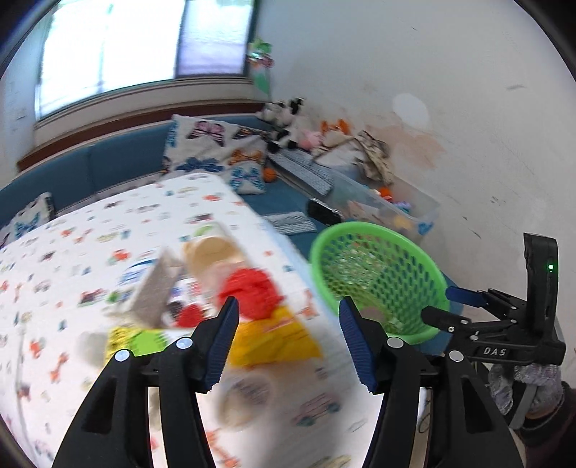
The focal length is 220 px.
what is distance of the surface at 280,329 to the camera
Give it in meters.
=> 0.213
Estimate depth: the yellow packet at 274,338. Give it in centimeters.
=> 20.2
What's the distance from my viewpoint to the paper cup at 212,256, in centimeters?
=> 23.4
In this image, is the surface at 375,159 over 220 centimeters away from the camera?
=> No
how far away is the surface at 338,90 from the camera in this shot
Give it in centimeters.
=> 100.7
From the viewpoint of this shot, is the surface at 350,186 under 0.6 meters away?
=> No
